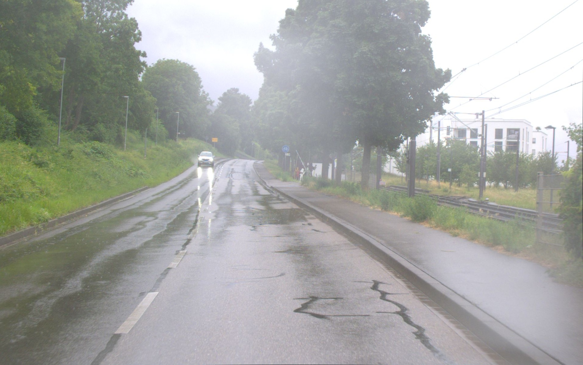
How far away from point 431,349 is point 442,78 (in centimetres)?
3421

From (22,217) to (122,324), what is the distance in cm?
1130

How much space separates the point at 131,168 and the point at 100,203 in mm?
23979

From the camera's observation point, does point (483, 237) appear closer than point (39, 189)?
Yes

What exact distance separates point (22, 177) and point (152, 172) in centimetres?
3566

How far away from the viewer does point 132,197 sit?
41920 millimetres

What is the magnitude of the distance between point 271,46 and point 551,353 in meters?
58.3

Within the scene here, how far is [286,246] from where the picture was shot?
19.5 metres

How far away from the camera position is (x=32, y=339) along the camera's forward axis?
9.05 m

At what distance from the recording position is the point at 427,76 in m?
42.4

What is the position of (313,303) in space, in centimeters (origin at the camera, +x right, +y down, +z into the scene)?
(26, 138, 1162)

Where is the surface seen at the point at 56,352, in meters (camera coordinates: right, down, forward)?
(-1.91, 1.41, 8.52)

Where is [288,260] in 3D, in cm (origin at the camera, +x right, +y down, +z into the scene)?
(-1, 130, 1665)

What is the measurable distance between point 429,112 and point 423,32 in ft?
11.6

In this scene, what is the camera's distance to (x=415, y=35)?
4263 centimetres

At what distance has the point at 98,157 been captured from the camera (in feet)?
173

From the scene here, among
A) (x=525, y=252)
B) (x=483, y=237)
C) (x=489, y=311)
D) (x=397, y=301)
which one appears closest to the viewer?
(x=489, y=311)

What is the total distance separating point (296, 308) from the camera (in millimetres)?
11133

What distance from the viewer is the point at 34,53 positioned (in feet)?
143

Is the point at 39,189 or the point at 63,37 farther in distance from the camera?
the point at 63,37

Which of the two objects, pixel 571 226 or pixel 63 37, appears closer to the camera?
pixel 571 226

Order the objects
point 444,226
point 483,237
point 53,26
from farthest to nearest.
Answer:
1. point 53,26
2. point 444,226
3. point 483,237

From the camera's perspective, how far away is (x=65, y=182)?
33296mm
